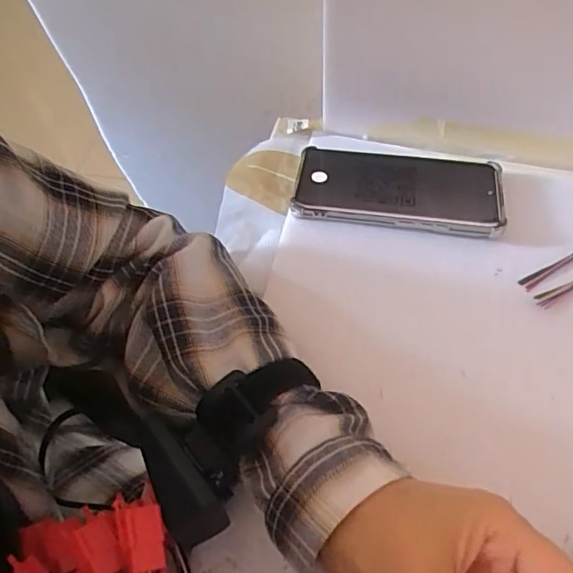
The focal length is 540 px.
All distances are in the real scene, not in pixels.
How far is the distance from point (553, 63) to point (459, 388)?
0.779ft

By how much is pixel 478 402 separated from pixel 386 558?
0.522ft

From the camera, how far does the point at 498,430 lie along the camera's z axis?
0.33 m

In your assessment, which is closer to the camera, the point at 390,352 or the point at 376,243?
the point at 390,352

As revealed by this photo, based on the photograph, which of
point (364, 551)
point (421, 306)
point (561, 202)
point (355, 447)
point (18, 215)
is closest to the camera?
point (364, 551)

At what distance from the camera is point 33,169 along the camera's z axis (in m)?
0.31

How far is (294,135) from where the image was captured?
488mm

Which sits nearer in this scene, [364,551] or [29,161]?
[364,551]

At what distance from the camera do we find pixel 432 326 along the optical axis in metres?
0.37

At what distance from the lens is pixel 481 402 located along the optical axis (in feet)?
1.12

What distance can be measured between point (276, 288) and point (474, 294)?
141 millimetres

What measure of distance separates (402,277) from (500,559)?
0.706 feet

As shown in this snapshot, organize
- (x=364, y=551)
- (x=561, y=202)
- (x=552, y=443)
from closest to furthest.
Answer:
(x=364, y=551)
(x=552, y=443)
(x=561, y=202)

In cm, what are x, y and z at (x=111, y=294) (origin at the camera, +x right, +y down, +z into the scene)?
(-10.8, 0.5, 33.1)

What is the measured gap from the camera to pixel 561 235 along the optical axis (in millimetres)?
406

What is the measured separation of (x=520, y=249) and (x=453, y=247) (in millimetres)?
49

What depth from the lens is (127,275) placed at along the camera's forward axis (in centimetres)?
33.7

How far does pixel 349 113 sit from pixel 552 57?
163 mm

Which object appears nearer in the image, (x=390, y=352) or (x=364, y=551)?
(x=364, y=551)

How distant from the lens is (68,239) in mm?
311

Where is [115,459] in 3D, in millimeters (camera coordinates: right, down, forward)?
(-175, 177, 549)

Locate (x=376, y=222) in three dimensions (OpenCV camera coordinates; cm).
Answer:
(7.0, -5.0, 41.5)

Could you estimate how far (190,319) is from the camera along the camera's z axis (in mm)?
301
